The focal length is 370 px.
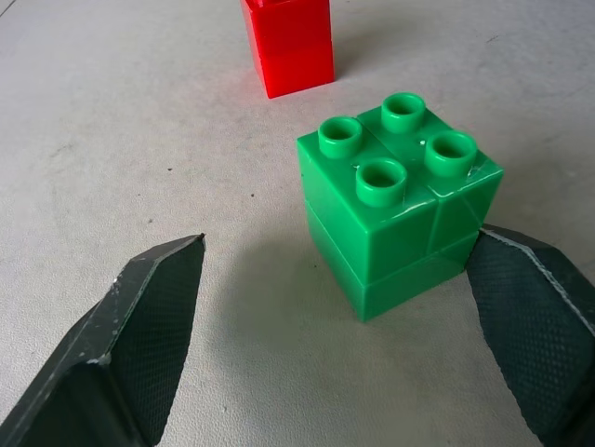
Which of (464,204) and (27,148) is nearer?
(464,204)

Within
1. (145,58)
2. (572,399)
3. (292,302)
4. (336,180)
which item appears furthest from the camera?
(145,58)

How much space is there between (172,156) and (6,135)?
0.301ft

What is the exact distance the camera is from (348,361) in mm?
91

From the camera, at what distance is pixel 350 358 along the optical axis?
0.09 m

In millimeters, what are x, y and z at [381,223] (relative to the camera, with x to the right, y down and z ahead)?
(16, 0, 69)

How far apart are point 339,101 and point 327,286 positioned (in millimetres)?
85

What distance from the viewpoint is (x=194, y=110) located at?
0.16m

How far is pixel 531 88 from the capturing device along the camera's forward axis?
14.1 centimetres

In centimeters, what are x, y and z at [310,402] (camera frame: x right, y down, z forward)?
(0.3, 4.2, 8.7)

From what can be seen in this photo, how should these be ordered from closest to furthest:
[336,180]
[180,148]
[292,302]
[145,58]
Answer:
[336,180] → [292,302] → [180,148] → [145,58]

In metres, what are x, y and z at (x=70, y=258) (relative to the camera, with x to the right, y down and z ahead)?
(-0.077, 0.011, 0.122)

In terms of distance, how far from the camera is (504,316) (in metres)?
0.08

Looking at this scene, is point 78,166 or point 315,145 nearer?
point 315,145

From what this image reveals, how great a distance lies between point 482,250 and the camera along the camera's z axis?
86 mm

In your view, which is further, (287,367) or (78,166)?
(78,166)

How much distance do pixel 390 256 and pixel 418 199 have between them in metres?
0.01

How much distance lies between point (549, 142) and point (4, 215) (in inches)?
7.88

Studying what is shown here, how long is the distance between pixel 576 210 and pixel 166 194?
0.13 meters

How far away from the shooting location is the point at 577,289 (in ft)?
0.21

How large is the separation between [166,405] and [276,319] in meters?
0.04

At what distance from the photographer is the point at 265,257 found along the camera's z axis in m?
0.11

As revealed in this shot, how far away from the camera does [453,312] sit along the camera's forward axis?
0.314ft
